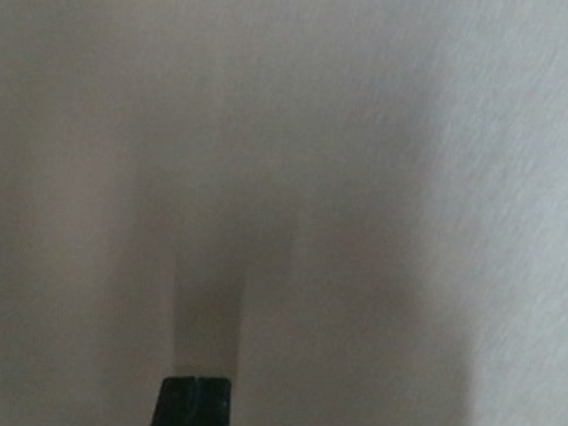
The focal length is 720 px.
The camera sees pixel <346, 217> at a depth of 14.7 cm.
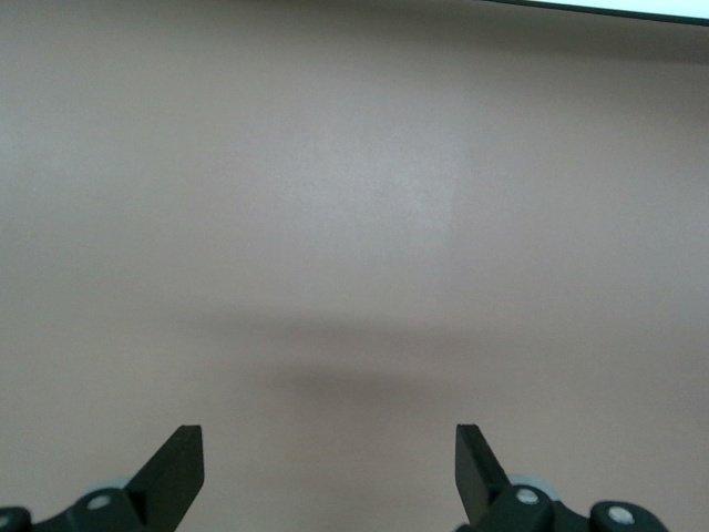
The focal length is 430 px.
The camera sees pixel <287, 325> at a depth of 59.1 cm.
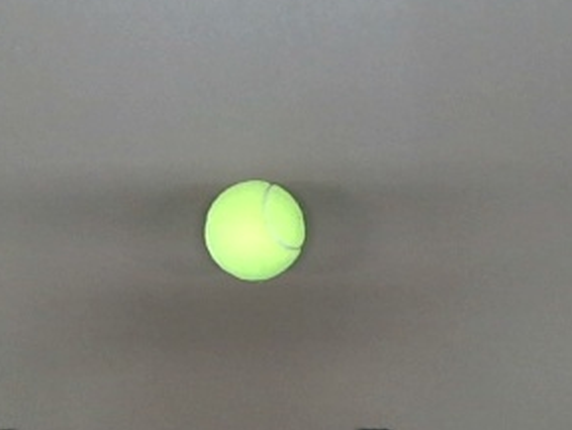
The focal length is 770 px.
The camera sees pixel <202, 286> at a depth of 55.2 cm.
